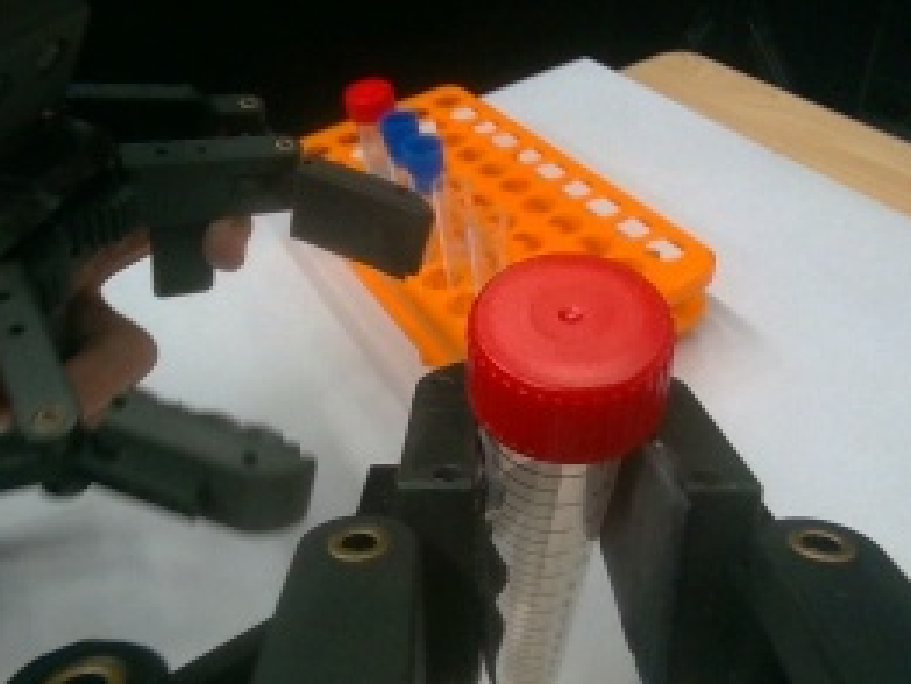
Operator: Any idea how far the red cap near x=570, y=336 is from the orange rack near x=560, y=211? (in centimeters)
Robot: 30.1 centimeters.
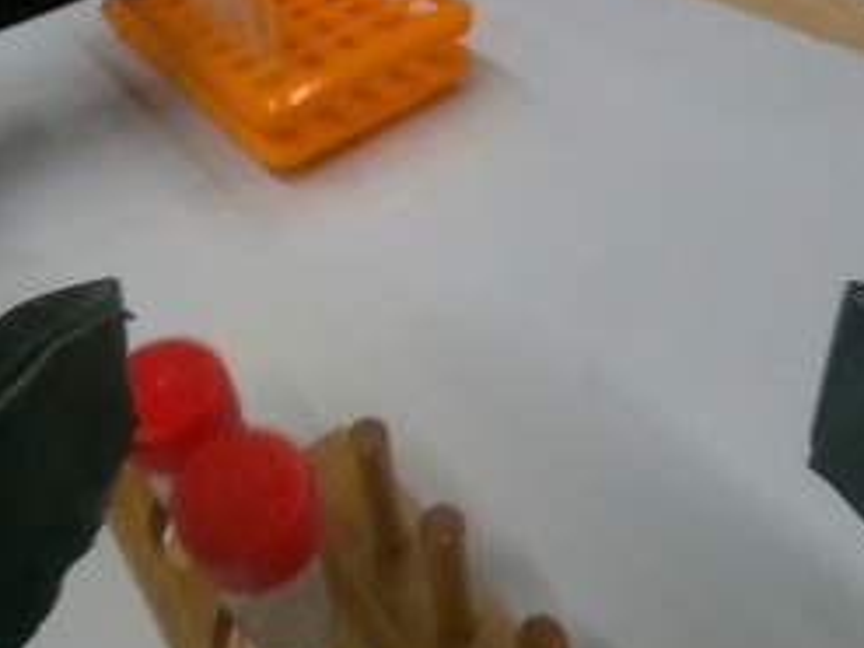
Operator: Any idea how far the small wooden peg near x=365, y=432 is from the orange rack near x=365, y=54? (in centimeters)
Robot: 22.0 centimeters.
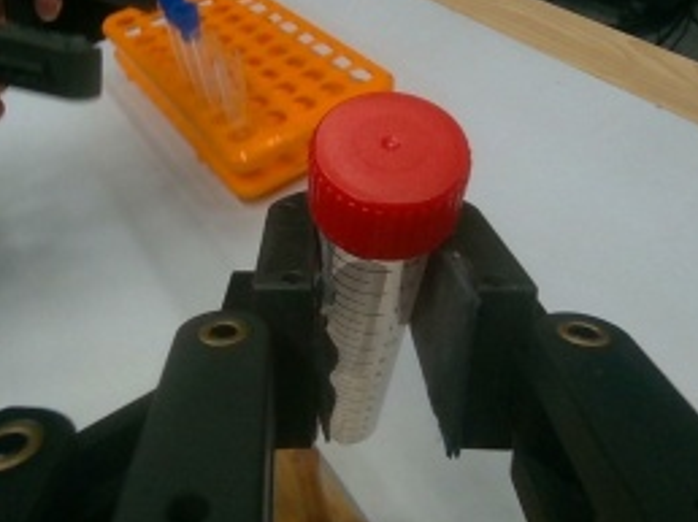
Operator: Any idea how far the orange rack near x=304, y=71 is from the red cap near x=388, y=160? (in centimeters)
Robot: 33.1 centimeters.
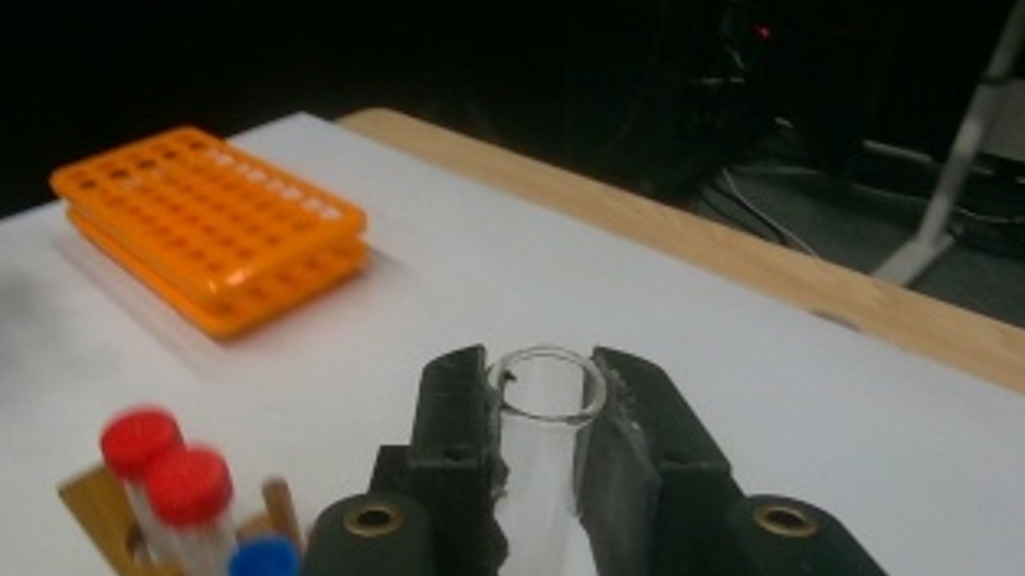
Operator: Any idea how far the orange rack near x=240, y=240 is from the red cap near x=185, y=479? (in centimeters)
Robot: 29.7 centimeters.
